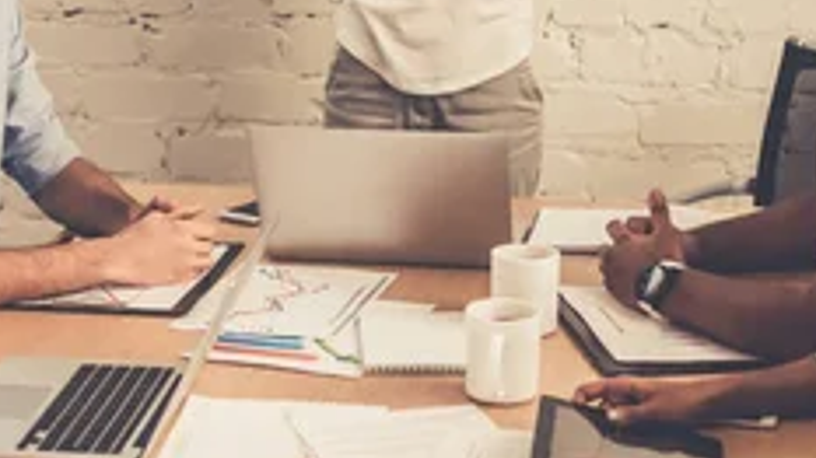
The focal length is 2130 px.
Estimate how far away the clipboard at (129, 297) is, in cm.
244.1
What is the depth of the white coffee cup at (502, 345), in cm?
209.0
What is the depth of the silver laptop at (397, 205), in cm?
258.4
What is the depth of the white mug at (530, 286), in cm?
229.9
